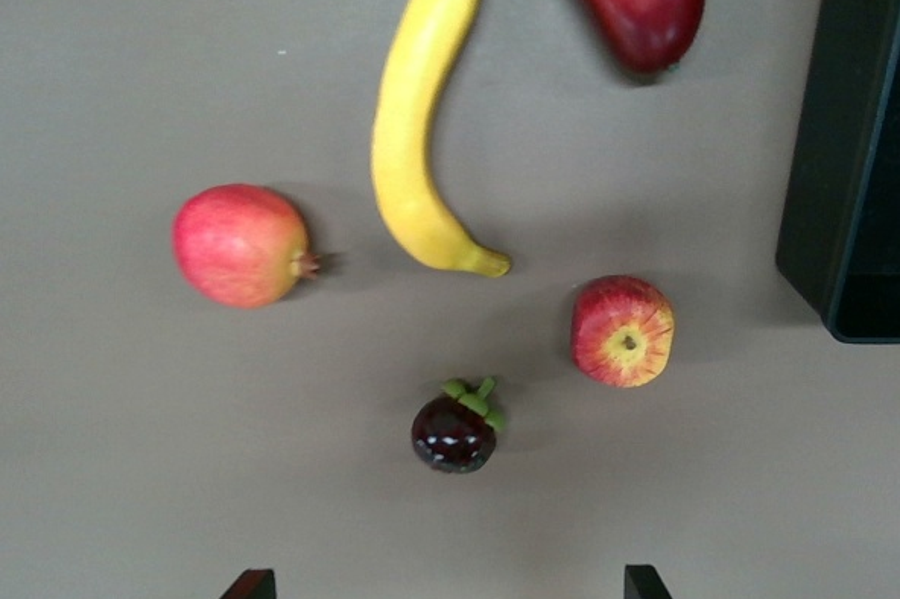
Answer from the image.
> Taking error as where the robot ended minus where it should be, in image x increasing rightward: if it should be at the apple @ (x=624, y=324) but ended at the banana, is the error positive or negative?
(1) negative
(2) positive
(1)
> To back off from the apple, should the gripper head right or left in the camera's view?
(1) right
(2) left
(2)
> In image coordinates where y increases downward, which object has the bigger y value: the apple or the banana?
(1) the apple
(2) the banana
(1)
